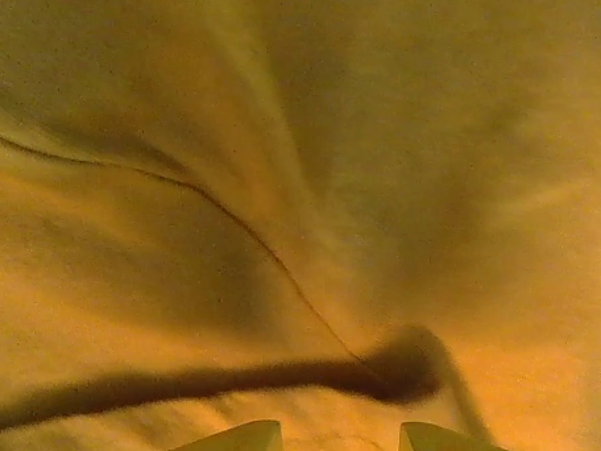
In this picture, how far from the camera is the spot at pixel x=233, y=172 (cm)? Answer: Approximately 9.4 cm.
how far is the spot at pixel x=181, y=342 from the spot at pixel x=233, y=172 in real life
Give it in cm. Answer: Approximately 3.5 cm.
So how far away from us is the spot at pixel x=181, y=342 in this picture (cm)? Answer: Approximately 10.1 cm.
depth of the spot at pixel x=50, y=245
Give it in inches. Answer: Approximately 3.6 in.
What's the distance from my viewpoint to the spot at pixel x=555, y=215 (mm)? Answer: Approximately 99 mm.
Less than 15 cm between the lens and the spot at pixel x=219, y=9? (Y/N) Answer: Y.
